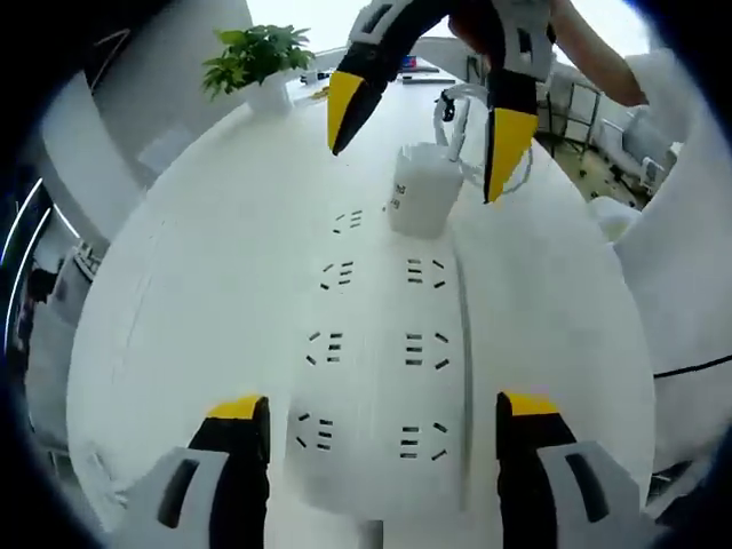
Is it the power strip at (384, 355) or pixel (257, 293) that's farther from the camera?
=> pixel (257, 293)
I need the actual distance from the white desk at (172, 287) to the power strip at (384, 355), not the on-screen one. (Unit: millimetres)
=> 267
Pixel (383, 270) is how far from the camera in millimetres?
=> 147
Let me know the depth of the white desk at (172, 287). (Unit: millimetres)
=> 212
Please report the distance between the lens and pixel (512, 380). (Unit: millimetres)
=> 120
Give me the range from the camera to pixel (215, 172). (Unit: millimetres)
=> 363
What distance is pixel (335, 351) from the camera at in millimetres?
=> 124
What's the z-distance of pixel (343, 257) from the camera in millimetres?
=> 158
